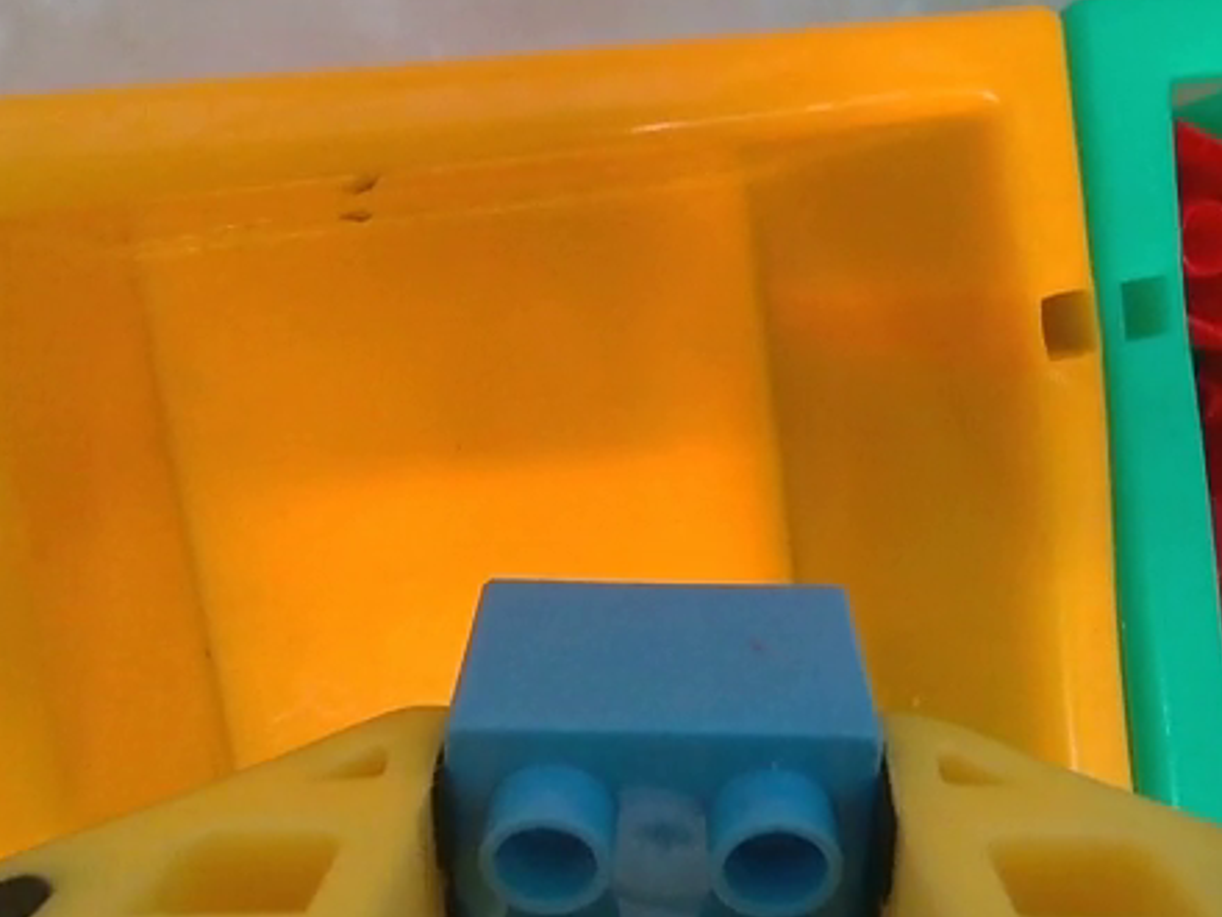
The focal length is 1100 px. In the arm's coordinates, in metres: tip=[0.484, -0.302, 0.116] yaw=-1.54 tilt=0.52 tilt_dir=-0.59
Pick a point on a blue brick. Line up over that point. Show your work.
Blue brick: at (662, 701)
Going straight down, the gripper lands at: (663, 769)
Gap right in the image ~ -0.005 m
Gap up in the image ~ 0.011 m
Image right, in the arm's axes = (cos(yaw), sin(yaw)) = (cos(-1.54), sin(-1.54)) = (0.031, -1.000)
Image up, in the arm's axes = (-sin(yaw), cos(yaw)) = (1.000, 0.031)
Move = gap right * image right + gap up * image up = -0.005 * (0.031, -1.000) + 0.011 * (1.000, 0.031) = (0.011, 0.005) m
Goal = tip + move = (0.484, -0.302) + (0.011, 0.005) = (0.495, -0.297) m
Distance to move = sqrt(0.011**2 + 0.005**2) = 0.012 m
Lined up to begin with (within 0.02 m)? 0.012 < 0.02, so yes
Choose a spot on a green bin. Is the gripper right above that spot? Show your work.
Green bin: at (1117, 418)
Going straight down, the gripper lands at: (663, 769)
Gap right in the image ~ 0.059 m
Gap up in the image ~ 0.028 m
Image right, in the arm's axes = (cos(yaw), sin(yaw)) = (cos(-1.54), sin(-1.54)) = (0.031, -1.000)
Image up, in the arm's axes = (-sin(yaw), cos(yaw)) = (1.000, 0.031)
Move = gap right * image right + gap up * image up = 0.059 * (0.031, -1.000) + 0.028 * (1.000, 0.031) = (0.030, -0.058) m
Goal = tip + move = (0.484, -0.302) + (0.030, -0.058) = (0.514, -0.360) m
Distance to move = sqrt(0.030**2 + (-0.058)**2) = 0.065 m
Lined up (within 0.02 m)? 0.065 >= 0.02, so no
